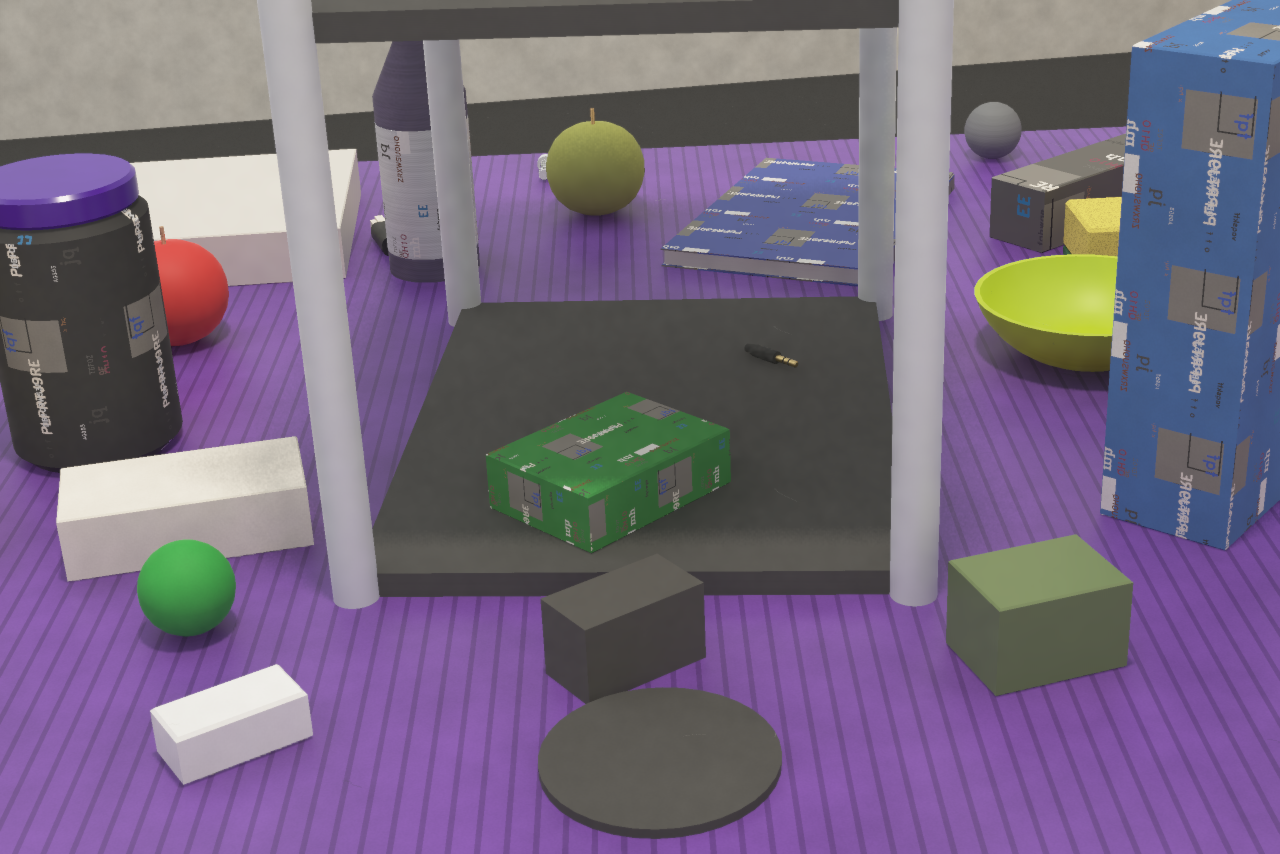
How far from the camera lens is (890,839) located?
0.64 m

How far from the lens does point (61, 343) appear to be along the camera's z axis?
0.89 meters

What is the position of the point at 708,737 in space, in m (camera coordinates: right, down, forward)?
(0.025, 0.114, 0.689)

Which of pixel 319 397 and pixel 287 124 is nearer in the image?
pixel 287 124

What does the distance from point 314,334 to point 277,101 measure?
0.308 feet

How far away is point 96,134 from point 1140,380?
3467mm

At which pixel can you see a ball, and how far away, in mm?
(186, 587), 756 mm

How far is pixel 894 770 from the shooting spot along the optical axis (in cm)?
67.2

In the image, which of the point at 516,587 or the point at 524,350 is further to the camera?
the point at 524,350

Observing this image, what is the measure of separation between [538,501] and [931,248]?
214 mm

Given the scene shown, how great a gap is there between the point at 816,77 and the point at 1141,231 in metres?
3.41

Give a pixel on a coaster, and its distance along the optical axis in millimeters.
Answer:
[659,763], 676 millimeters

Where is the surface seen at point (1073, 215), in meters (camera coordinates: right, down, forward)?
(0.258, -0.126, 1.117)

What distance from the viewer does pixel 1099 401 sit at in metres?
0.95

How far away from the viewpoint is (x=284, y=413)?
3.219 ft

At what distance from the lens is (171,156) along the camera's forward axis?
12.352 feet

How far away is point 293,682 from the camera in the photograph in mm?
704

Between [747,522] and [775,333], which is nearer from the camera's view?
[747,522]

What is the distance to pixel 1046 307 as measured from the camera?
3.418 ft
